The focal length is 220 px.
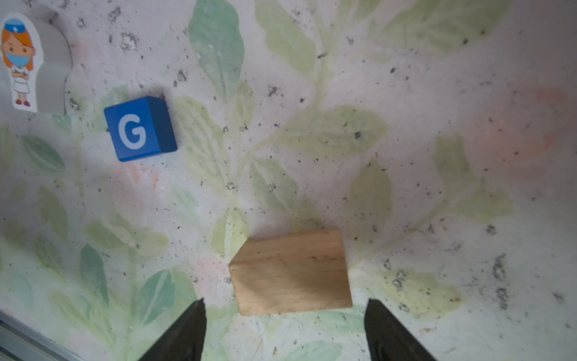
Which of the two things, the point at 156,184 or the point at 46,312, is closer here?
the point at 156,184

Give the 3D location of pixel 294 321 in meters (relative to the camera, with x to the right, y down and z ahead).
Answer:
(0.004, 0.089, 0.146)

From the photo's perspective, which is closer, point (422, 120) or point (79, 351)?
point (422, 120)

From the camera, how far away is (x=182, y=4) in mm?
124

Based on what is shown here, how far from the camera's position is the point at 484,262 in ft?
0.401

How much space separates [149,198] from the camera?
0.147 m

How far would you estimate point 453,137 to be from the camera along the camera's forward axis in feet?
0.376

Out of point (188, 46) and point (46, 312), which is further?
point (46, 312)

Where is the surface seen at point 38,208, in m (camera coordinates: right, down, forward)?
(-0.189, 0.020, 0.163)

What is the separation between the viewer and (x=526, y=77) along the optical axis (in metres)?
0.106

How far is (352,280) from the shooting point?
135 millimetres

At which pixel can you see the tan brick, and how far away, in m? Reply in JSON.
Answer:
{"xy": [292, 271], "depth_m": 0.109}

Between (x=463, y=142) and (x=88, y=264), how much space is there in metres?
0.259

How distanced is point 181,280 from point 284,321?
0.077m

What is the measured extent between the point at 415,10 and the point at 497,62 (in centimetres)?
4.5

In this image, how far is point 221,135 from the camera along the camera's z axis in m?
0.133

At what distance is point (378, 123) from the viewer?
119 mm
